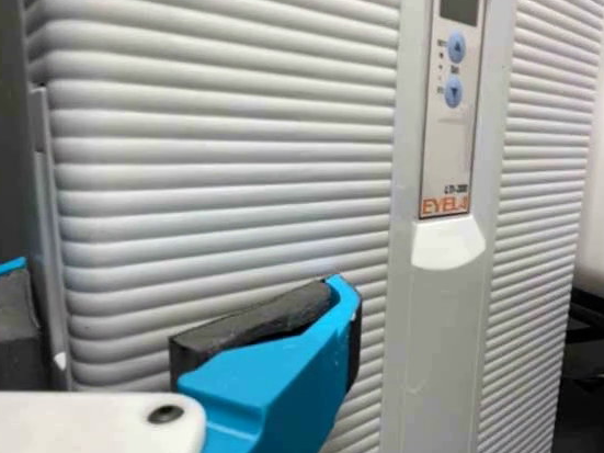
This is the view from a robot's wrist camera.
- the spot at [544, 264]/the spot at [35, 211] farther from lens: the spot at [544, 264]
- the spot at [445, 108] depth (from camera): 22 centimetres
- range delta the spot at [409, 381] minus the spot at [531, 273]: -6 centimetres
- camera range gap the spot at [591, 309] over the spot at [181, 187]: 23 centimetres
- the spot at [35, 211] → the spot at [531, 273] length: 26 centimetres
